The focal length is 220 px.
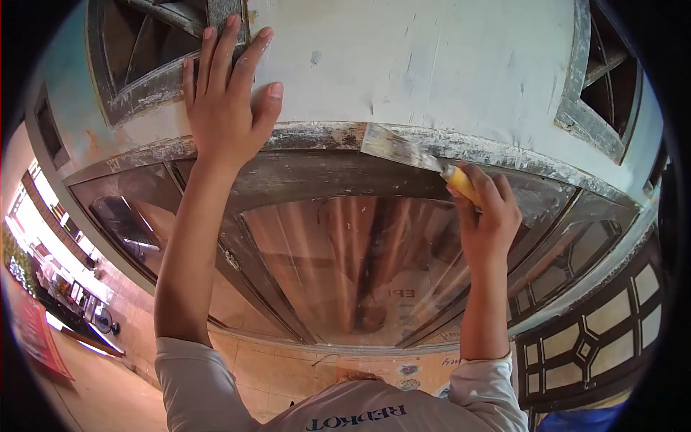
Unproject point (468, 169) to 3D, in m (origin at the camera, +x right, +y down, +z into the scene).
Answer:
(0.139, -0.054, 0.201)

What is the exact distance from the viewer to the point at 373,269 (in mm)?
1093

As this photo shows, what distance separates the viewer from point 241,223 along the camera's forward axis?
0.40 metres

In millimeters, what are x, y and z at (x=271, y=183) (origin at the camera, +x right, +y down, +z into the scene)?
(-94, -52, 304)

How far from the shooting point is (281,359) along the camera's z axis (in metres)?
1.68

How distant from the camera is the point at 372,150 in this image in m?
0.18

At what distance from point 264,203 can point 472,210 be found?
0.29m

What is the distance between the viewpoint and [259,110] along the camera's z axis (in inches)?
7.43

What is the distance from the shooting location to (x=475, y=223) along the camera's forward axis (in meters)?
0.21

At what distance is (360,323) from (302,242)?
1.19 m

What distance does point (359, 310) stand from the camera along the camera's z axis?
156.5cm

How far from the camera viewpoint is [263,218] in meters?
0.70

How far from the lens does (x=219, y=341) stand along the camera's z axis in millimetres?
1860

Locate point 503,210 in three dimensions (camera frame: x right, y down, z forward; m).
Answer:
(0.172, -0.010, 0.181)

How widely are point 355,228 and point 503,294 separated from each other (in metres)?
0.53
